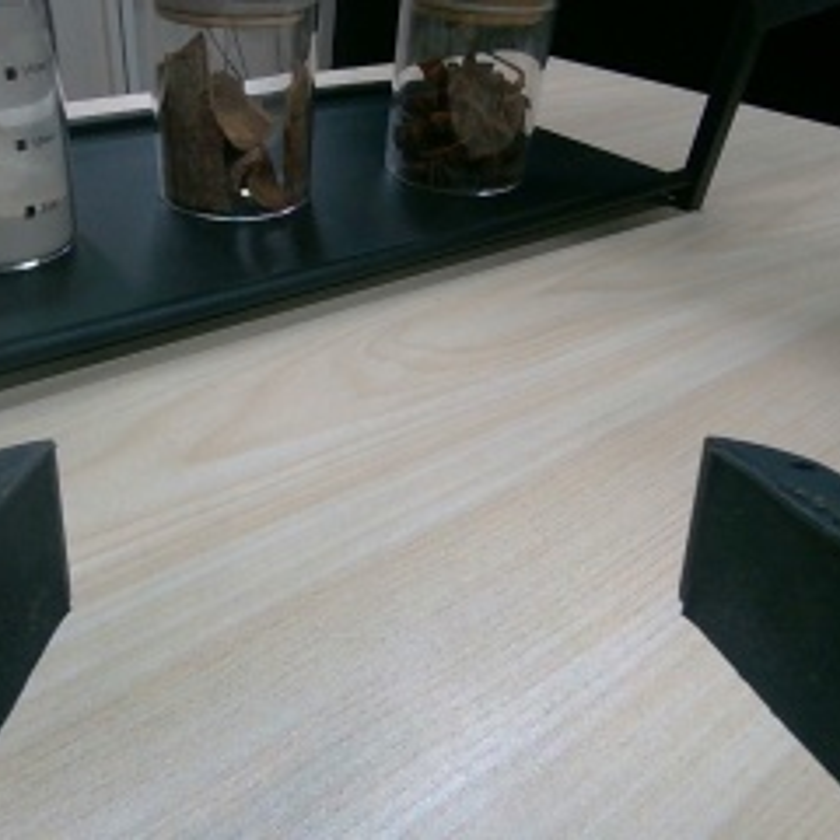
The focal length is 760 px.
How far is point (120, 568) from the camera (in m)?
0.17
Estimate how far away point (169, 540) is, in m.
0.17
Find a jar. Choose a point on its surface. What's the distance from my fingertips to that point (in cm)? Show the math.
Where the fingertips would meet: pixel (378, 470), depth: about 11.4 cm
Jar: pixel (470, 43), depth: about 30.3 cm
Ahead = object depth - fingertip depth = 30.3 - 11.4 = 18.9 cm
Right of the fingertips: about 5.3 cm
Down from the fingertips: about -15.8 cm
Total distance = sqrt(ahead^2 + right^2 + down^2) = sqrt(18.9^2 + 5.3^2 + (-15.8)^2) = 25.2 cm
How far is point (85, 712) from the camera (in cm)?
14.0
